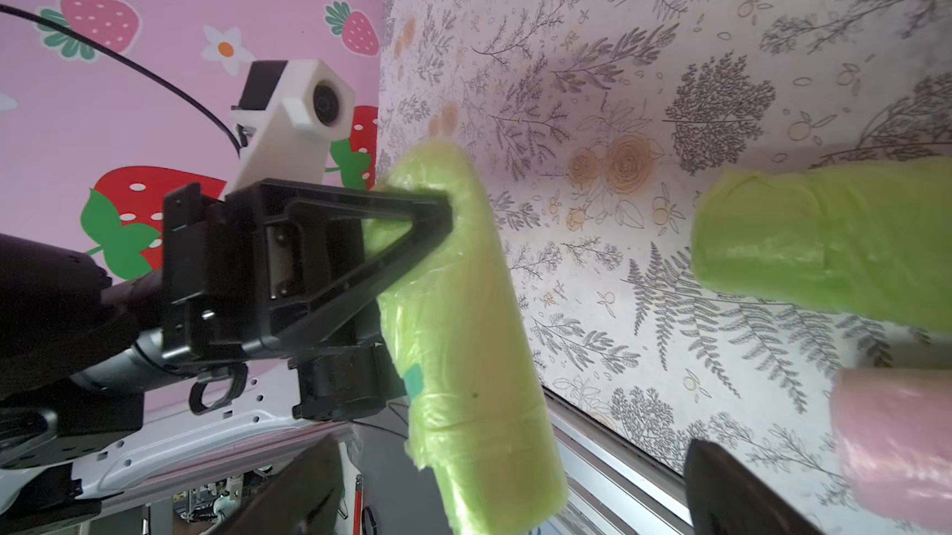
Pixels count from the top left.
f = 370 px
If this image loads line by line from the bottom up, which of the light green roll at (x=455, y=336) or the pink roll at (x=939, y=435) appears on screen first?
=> the pink roll
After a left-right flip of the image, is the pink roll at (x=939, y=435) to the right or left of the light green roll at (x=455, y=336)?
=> left
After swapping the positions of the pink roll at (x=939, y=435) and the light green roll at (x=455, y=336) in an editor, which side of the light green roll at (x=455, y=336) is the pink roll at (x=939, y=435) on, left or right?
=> left
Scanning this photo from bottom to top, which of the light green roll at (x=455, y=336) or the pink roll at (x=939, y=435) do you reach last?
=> the light green roll
